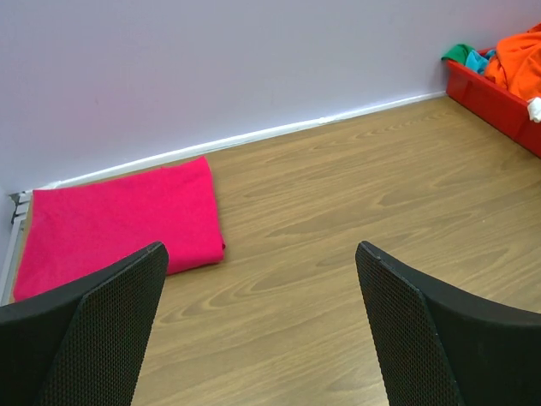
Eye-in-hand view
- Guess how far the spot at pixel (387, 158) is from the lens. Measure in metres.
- Maybe 0.613 metres.
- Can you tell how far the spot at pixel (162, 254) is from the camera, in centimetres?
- Around 14.6 centimetres.
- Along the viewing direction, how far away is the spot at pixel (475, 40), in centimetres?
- 71.8 centimetres, roughly.
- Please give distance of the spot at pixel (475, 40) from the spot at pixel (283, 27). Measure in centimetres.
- roughly 44.9 centimetres
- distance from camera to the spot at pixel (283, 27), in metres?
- Depth: 0.571 metres.
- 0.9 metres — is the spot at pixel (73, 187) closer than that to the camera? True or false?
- true
